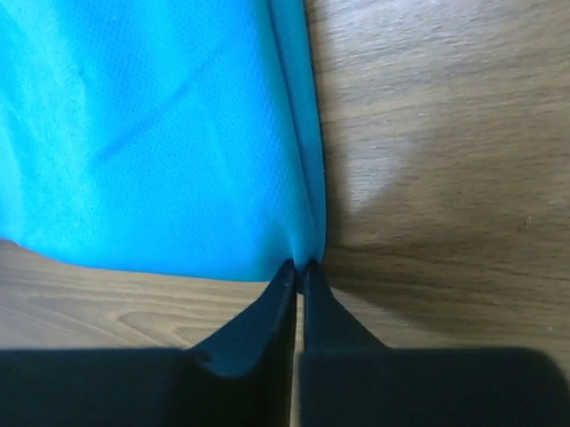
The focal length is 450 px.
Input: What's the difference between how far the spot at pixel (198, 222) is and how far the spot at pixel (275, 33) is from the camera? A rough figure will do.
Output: 4 cm.
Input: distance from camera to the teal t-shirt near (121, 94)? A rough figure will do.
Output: 15 cm.
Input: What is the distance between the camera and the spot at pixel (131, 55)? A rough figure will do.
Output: 14 cm.
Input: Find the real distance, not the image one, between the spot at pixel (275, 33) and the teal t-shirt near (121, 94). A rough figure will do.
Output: 6 cm.
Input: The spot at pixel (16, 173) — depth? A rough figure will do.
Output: 22 cm.
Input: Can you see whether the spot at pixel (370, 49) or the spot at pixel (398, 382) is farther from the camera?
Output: The spot at pixel (370, 49).
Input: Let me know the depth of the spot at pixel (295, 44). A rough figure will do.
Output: 12 cm.
